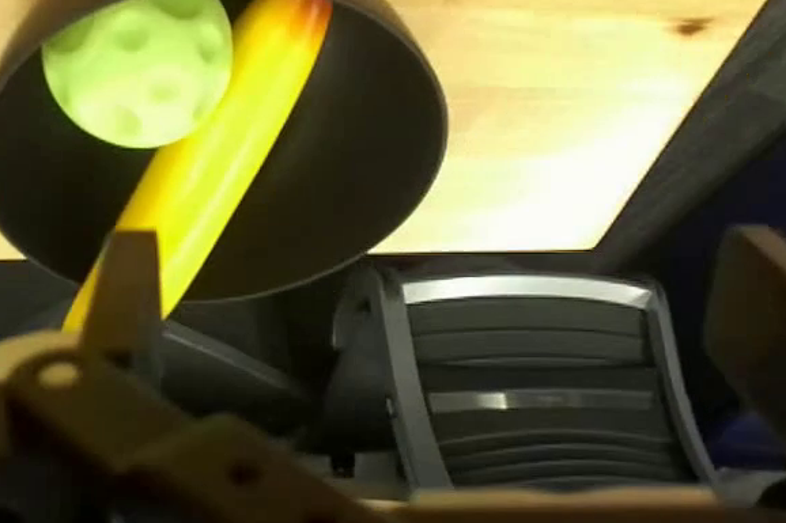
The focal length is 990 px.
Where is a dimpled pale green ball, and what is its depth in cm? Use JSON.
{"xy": [138, 64], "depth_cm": 30.5}
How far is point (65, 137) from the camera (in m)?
0.39
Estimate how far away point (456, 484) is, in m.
1.23
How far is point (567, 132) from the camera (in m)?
0.45
